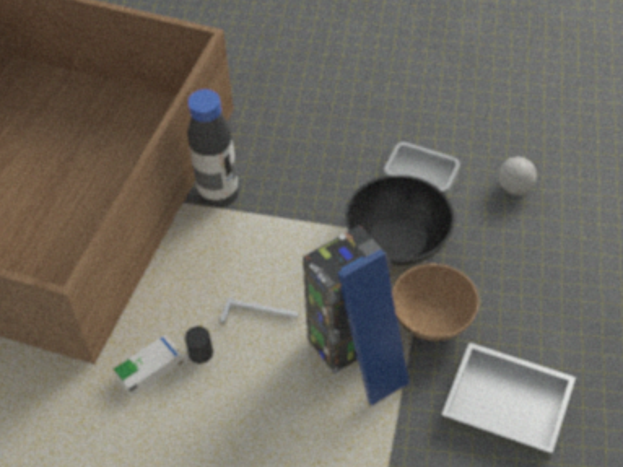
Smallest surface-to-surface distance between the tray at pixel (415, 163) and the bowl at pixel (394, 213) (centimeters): 2.0 cm
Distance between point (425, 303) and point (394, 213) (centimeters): 11.6 cm
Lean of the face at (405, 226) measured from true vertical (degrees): 89°
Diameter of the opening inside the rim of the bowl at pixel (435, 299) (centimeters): 8.0 cm
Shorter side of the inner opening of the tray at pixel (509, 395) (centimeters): 7.3 cm
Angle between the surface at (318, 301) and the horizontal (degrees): 90°
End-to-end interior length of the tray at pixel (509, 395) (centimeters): 9.5 cm
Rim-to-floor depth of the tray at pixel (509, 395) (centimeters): 1.4 cm
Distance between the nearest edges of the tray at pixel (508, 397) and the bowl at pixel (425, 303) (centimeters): 1.3 cm
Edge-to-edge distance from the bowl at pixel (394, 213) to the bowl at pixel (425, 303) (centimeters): 0.6 cm
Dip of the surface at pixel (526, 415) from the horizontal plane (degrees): 0°
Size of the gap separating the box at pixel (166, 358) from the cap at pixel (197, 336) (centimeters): 0.6 cm
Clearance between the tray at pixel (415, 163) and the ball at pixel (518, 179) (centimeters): 4.3 cm
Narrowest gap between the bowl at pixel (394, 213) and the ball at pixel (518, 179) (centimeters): 7.3 cm
